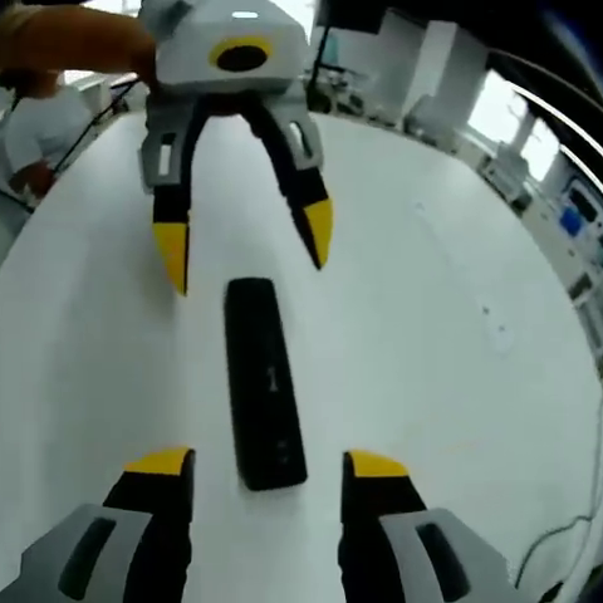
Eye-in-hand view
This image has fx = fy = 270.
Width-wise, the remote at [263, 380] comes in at 40 millimetres.
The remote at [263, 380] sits 166 millimetres from the camera.
